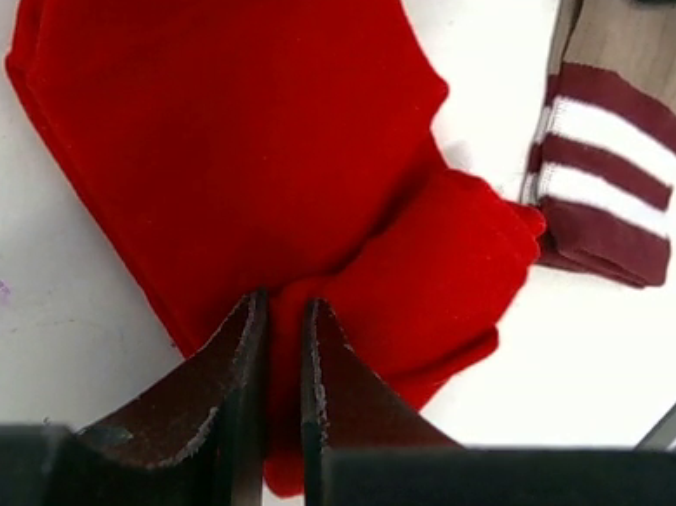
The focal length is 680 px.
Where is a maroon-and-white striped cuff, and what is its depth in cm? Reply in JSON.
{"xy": [609, 153], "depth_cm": 20.6}
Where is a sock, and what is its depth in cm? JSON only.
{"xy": [223, 77], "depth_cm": 13.2}
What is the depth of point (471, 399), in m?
0.208
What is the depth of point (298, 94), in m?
0.140
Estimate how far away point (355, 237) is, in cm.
15.3
